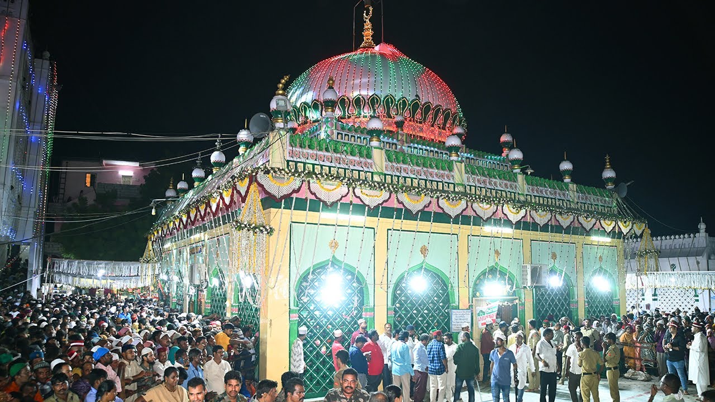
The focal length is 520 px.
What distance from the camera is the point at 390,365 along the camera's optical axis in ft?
35.2

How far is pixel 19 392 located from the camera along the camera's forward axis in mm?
6004

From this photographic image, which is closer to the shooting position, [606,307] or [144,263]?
[606,307]

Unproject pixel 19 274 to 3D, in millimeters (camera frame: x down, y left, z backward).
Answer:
(3315, 15239, -23281)

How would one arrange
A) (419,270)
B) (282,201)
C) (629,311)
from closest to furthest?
(282,201), (419,270), (629,311)

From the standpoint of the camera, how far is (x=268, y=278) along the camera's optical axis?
11.2 m

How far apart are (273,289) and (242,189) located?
249 centimetres

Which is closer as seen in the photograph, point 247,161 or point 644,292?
point 247,161

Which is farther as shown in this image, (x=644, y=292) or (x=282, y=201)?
(x=644, y=292)

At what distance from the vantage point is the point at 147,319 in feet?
45.2

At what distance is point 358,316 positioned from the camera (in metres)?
12.4

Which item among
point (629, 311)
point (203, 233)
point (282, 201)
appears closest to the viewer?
point (282, 201)

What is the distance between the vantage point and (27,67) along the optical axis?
21.5 m

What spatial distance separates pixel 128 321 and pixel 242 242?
17.7 ft

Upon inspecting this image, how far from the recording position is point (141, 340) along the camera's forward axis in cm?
996

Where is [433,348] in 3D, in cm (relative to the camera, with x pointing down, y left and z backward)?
(278, -144, -973)

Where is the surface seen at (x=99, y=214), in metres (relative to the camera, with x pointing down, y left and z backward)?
(0.64, 12.15, -24.27)

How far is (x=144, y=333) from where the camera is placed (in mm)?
10656

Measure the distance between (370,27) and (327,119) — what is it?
22.5ft

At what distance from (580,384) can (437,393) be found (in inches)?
104

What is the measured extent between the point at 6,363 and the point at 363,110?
1133 centimetres

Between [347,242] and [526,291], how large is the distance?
6.32 meters

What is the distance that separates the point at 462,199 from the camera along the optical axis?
1382cm
